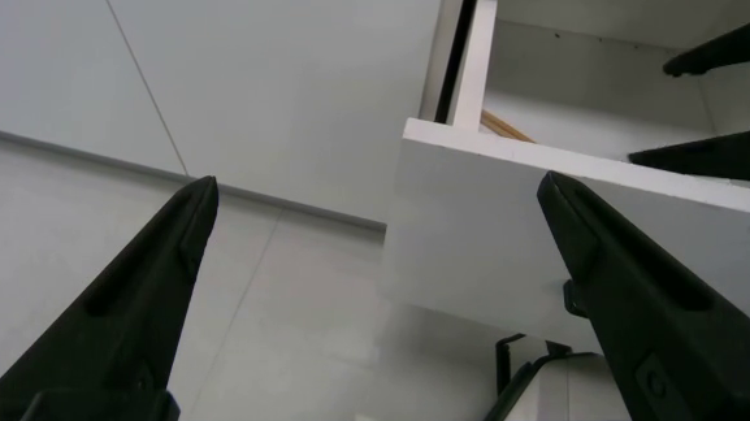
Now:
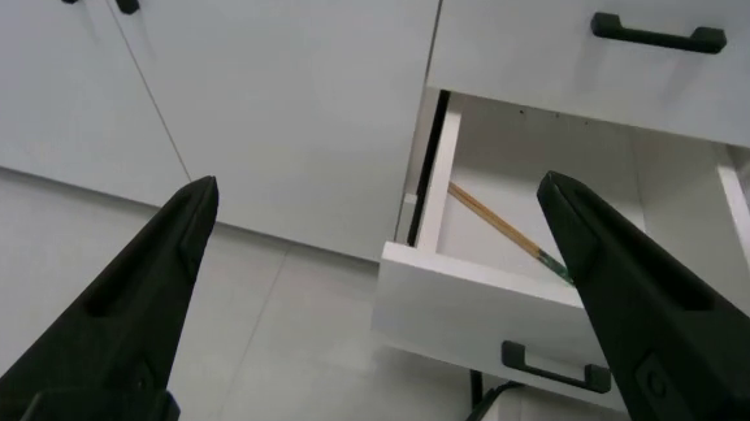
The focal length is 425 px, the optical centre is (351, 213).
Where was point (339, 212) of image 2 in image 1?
[340, 157]
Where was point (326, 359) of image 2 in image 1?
[324, 337]
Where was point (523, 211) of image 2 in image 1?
[566, 139]
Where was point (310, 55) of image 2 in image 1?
out of view
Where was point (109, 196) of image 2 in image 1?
[83, 161]
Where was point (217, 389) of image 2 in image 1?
[196, 371]
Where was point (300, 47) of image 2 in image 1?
out of view
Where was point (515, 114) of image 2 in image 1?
[549, 37]
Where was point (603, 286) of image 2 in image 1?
on the gripper
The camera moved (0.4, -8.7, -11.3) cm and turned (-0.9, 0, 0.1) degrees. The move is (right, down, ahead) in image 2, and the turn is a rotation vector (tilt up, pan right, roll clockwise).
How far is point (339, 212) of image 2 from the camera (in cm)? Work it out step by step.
Same point in image 1: (340, 157)
Lens distortion: small
Corrected for the turn = (340, 157) rotated by (0.9, 0, -0.1) degrees = (340, 150)
Disparity in y = 150 − 212 = -62 px
Pixels from centre = 150 − 213 = -63 px
Depth = (focal length × move down − pixels from centre × move ahead) ÷ disparity = (425 × (-8.7) − (-63) × (-11.3)) ÷ (-62) = (-3697.5 − 711.9) ÷ (-62) = -4409.4 ÷ (-62) = 71.1 cm
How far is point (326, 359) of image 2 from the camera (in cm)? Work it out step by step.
Same point in image 1: (324, 337)
Lens distortion: small
Corrected for the turn = (324, 337) rotated by (0.9, 0, -0.1) degrees = (324, 330)
Disparity in y = 330 − 359 = -29 px
Pixels from centre = 330 − 213 = 117 px
Depth = (focal length × move down − pixels from centre × move ahead) ÷ disparity = (425 × (-8.7) − 117 × (-11.3)) ÷ (-29) = (-3697.5 − (-1322.1)) ÷ (-29) = -2375.4 ÷ (-29) = 81.9 cm
